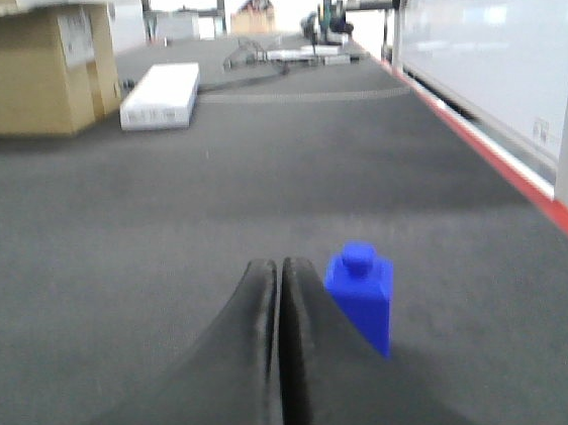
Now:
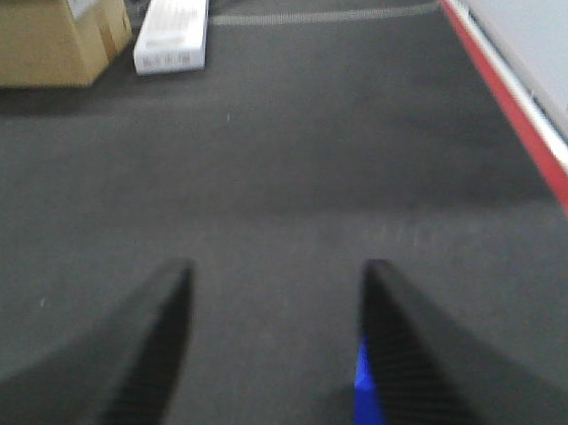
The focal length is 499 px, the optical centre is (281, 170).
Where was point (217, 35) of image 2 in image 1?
[203, 108]
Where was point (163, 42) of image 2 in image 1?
[149, 102]
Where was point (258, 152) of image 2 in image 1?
[235, 176]
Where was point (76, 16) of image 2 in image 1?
[69, 65]
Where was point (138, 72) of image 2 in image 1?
[123, 126]
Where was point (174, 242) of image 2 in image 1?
[140, 235]
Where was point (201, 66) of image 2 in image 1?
[185, 124]
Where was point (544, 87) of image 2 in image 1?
[510, 125]
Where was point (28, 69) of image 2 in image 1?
[15, 116]
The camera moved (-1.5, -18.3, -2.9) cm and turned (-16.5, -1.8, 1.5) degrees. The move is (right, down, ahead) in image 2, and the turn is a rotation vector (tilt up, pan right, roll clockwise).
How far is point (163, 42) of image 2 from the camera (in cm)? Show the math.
Match in image 1: (149, 102)
Lens distortion: small
With the camera's turn undone = (149, 102) rotated by (16.5, 1.8, -1.5) degrees = (151, -50)
Shift in y = -50 − 42 = -92 px
Pixels from centre = -50 − 170 = -220 px
Depth = (focal length × move down − pixels from centre × move ahead) / shift = (499 × (-18.3) − (-220) × (-2.9)) / (-92) = (-9131.7 − 638) / (-92) = -9769.7 / (-92) = 106.2 cm
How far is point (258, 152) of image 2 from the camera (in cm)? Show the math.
Match in image 1: (235, 176)
Lens distortion: small
With the camera's turn undone = (235, 176) rotated by (16.5, 1.8, -1.5) degrees = (248, 30)
Shift in y = 30 − 152 = -122 px
Pixels from centre = 30 − 170 = -140 px
Depth = (focal length × move down − pixels from centre × move ahead) / shift = (499 × (-18.3) − (-140) × (-2.9)) / (-122) = (-9131.7 − 406) / (-122) = -9537.7 / (-122) = 78.2 cm
